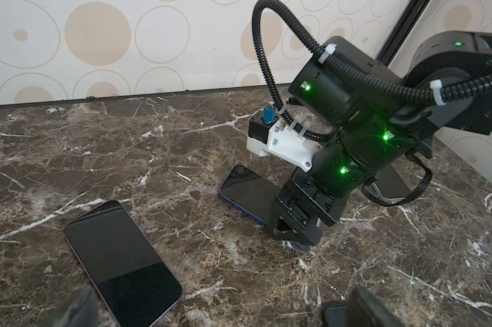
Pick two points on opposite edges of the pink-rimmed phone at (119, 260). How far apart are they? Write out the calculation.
Real size ~ 14.4 cm
Edges: (87, 212), (158, 318)
Size in pixels = sqrt((158 - 87)**2 + (318 - 212)**2) = 128 px
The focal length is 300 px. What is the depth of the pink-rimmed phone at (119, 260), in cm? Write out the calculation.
Depth = focal length * real size / size in pixels = 300 * 14.4 / 128 = 33.8 cm
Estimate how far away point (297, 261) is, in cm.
39.1
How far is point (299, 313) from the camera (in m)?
0.346
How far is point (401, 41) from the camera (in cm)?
80.9
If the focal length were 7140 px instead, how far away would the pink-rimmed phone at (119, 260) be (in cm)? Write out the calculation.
Depth = focal length * real size / size in pixels = 7140 * 14.4 / 128 = 803.2 cm
